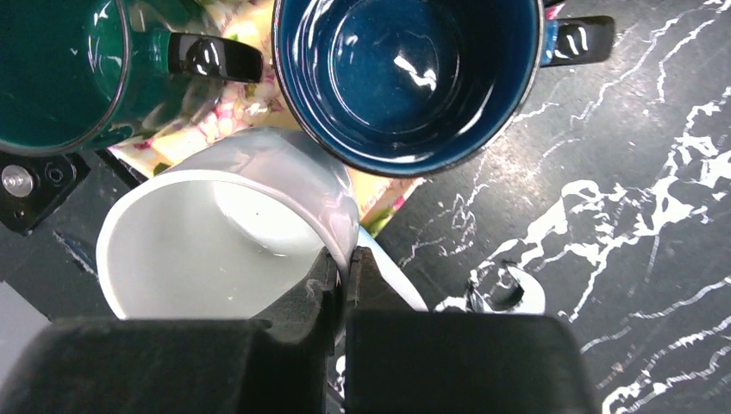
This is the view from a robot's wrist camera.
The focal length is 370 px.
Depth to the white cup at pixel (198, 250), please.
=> 163mm
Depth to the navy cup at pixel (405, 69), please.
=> 196mm
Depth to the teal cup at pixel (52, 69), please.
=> 178mm
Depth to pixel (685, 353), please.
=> 239mm
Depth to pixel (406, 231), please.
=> 231mm
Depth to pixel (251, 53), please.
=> 153mm
